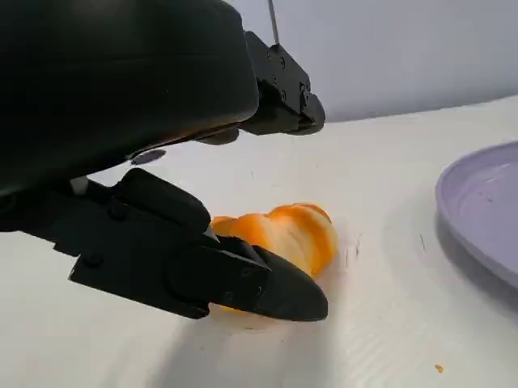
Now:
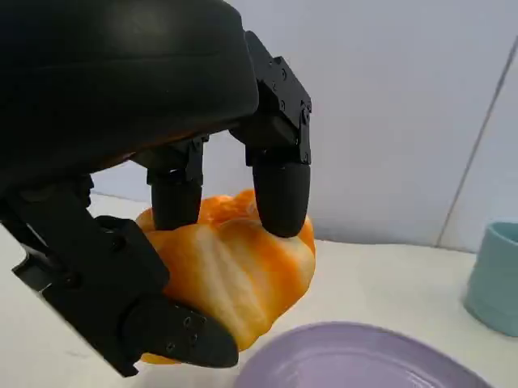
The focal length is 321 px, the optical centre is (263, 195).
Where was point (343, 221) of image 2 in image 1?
[469, 86]
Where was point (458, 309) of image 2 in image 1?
out of view
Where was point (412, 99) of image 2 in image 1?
out of view
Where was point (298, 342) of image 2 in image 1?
[481, 170]
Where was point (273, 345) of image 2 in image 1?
[459, 173]
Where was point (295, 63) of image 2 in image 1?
out of view
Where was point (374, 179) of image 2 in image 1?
[502, 24]
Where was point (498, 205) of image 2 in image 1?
out of view
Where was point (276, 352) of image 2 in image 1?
[463, 179]
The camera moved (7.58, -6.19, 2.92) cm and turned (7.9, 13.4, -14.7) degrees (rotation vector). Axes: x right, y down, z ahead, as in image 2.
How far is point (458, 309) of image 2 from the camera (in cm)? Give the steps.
Match in image 1: out of view, so can't triangulate
Depth ≈ 33.9 cm
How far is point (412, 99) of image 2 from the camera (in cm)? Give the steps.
Match in image 1: out of view, so can't triangulate
Depth ≈ 38.8 cm
